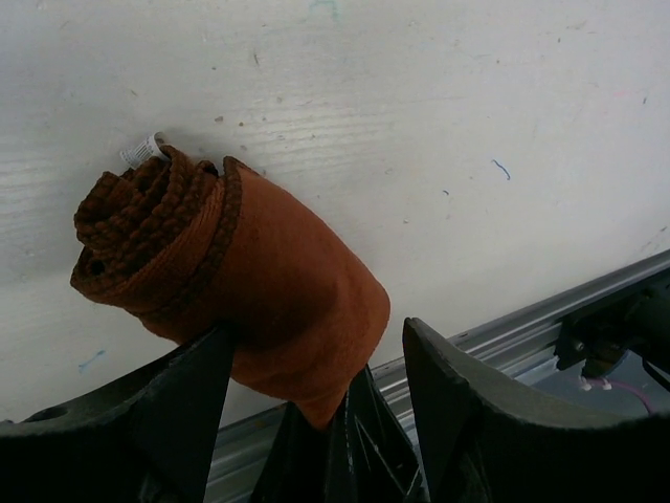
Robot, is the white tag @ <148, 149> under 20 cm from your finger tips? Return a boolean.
true
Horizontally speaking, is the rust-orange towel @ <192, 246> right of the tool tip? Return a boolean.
false
